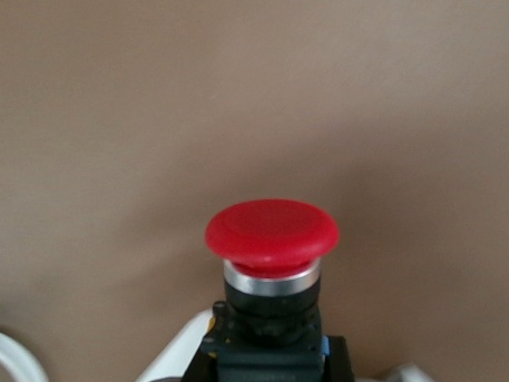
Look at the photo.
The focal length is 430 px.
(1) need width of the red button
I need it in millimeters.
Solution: Around 39 mm, I'd say.
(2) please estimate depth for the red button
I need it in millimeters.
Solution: That's 123 mm.
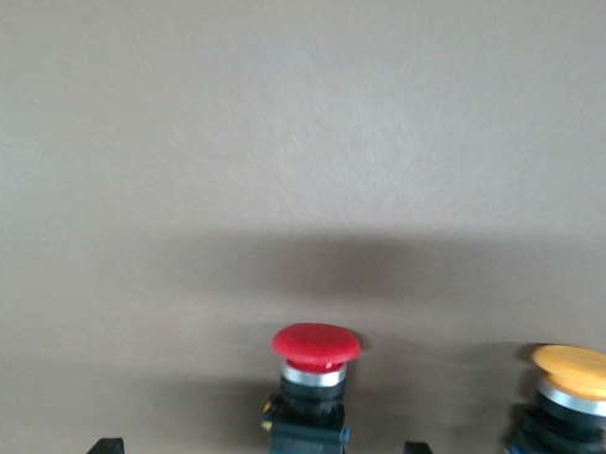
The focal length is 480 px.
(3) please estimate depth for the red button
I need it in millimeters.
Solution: That's 201 mm.
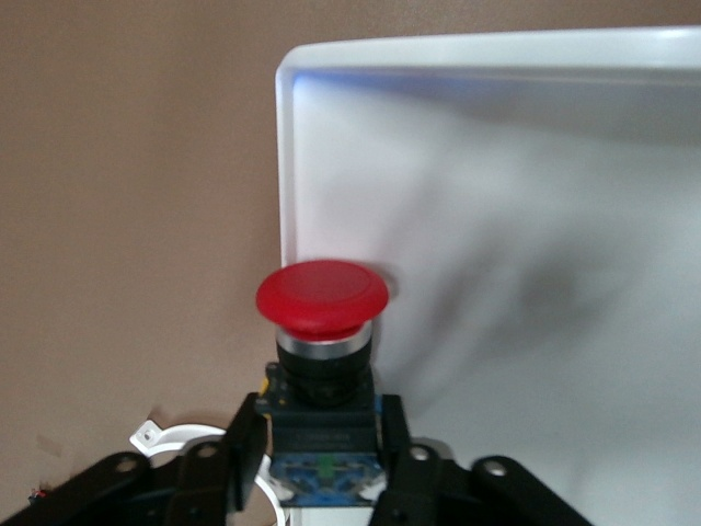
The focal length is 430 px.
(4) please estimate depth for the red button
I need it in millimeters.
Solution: That's 121 mm.
